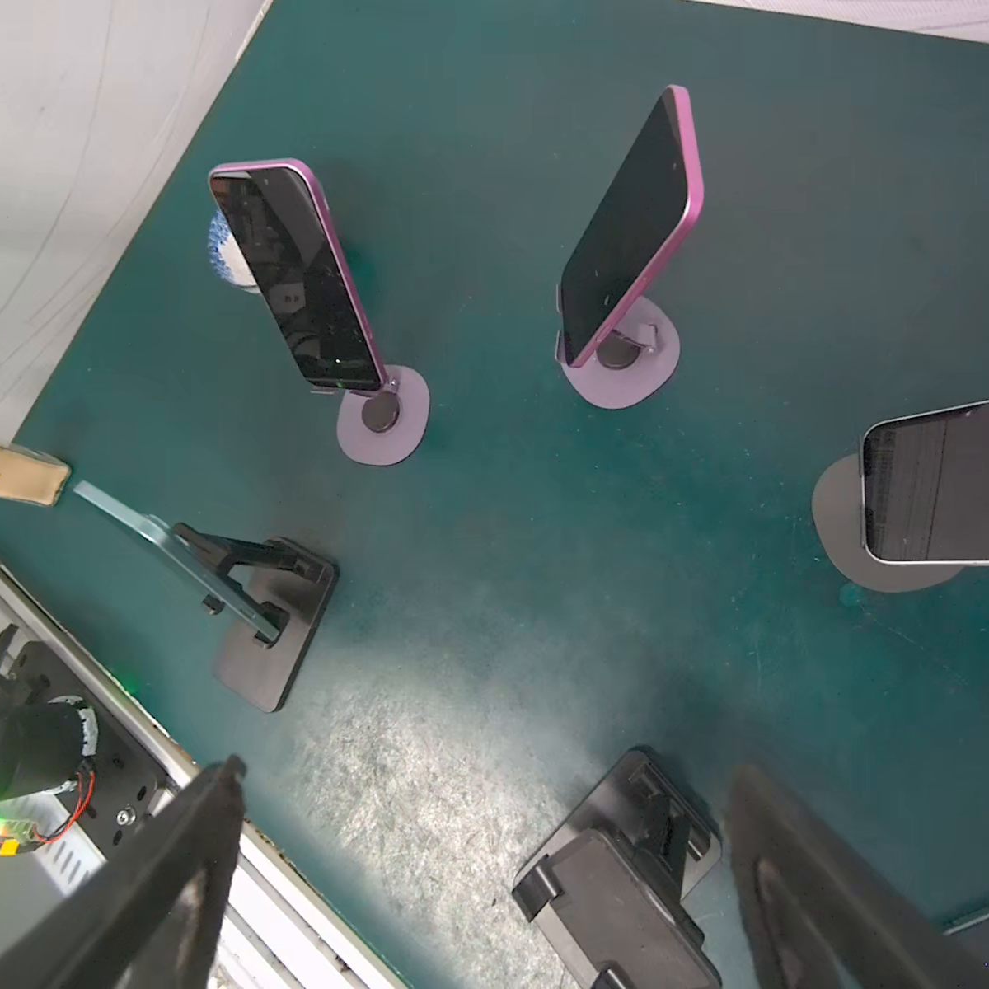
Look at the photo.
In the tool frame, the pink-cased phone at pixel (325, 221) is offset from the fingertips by 3.5 inches left, 2.8 inches up and 11.2 inches forward.
